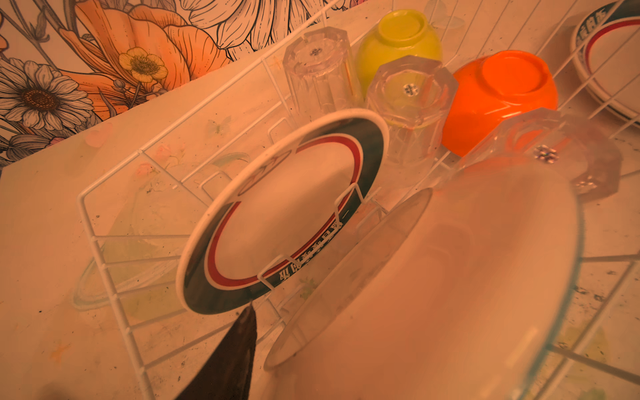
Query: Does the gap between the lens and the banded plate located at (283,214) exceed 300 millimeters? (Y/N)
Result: N
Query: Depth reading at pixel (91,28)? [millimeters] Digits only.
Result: 322
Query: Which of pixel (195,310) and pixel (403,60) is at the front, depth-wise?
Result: pixel (195,310)
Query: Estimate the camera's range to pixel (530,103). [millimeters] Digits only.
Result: 195
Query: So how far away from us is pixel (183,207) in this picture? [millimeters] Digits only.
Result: 307
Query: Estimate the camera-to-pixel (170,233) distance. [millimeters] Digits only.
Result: 296
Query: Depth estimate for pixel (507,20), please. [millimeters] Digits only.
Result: 337
